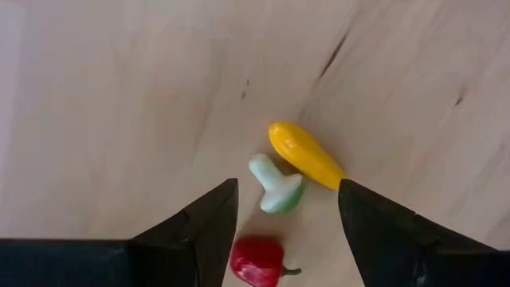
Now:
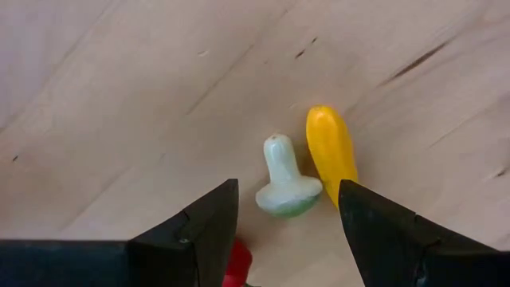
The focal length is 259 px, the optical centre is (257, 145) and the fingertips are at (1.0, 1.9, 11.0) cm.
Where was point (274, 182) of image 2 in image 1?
[268, 190]
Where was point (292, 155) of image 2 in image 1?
[271, 165]
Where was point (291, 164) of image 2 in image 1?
[274, 172]
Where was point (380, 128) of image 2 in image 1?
[332, 114]
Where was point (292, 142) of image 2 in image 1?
[267, 154]
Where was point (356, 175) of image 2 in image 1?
[332, 160]
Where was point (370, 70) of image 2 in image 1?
[298, 80]
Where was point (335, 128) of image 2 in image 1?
[289, 135]
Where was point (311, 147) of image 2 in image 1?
[281, 153]
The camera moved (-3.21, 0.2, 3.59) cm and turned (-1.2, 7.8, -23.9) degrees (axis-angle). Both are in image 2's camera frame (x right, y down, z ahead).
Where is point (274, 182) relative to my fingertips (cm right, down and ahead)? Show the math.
Match in image 1: (268, 190)
Lens distortion: small
Without the rotation = (268, 190) rotated by (1.2, -7.8, 23.9) degrees = (215, 178)
Parallax in x = 215 - 274 = -59 px
Pixels from centre = 215 - 257 = -42 px
Depth = (focal length · move right - pixels from centre · move ahead) / parallax = (259 · (-3.21) - (-42) · 3.59) / (-59) = (-831.39 - (-150.78)) / (-59) = -680.61 / (-59) = 11.5 cm
Right of the camera = (x - centre x) · depth / focal length = (274 - 257) · 11.5 / 259 = 0.8 cm
Down from the camera = (y - centre y) · depth / focal length = (182 - 145) · 11.5 / 259 = 1.6 cm
Offset = (right, down, depth) - fingertips = (0.8, 1.6, 11.5) - (1.0, 1.9, 11.0) = (-0.2, -0.3, 0.5) cm
Between the fingers? maybe
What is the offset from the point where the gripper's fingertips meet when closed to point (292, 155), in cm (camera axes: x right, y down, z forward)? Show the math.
Match in image 1: (271, 165)
Lens distortion: small
Without the rotation = (271, 165) rotated by (1.2, -7.8, 23.9) degrees = (228, 156)
Parallax in x = 228 - 292 = -64 px
Pixels from centre = 228 - 257 = -29 px
Depth = (focal length · move right - pixels from centre · move ahead) / parallax = (259 · (-3.21) - (-29) · 3.59) / (-64) = (-831.39 - (-104.11)) / (-64) = -727.28 / (-64) = 11.4 cm
Right of the camera = (x - centre x) · depth / focal length = (292 - 257) · 11.4 / 259 = 1.5 cm
Down from the camera = (y - centre y) · depth / focal length = (155 - 145) · 11.4 / 259 = 0.4 cm
Offset = (right, down, depth) - fingertips = (1.5, 0.4, 11.4) - (1.0, 1.9, 11.0) = (0.5, -1.5, 0.4) cm
Between the fingers? maybe
